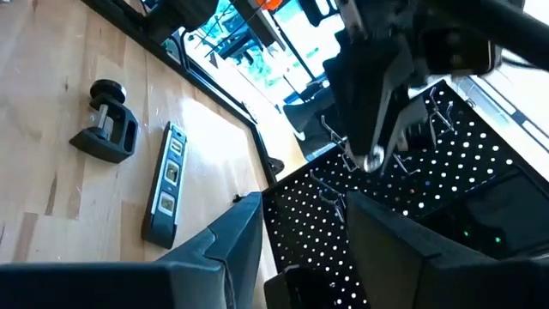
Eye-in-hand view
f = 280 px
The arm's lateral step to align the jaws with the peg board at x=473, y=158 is 269 millimetres to the right.
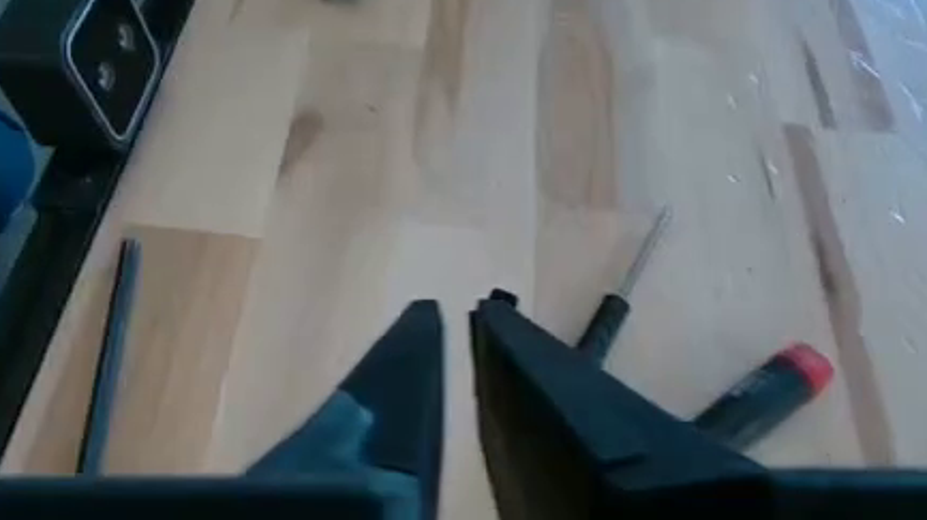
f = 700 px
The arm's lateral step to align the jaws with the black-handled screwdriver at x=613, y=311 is 53 millimetres to the right.
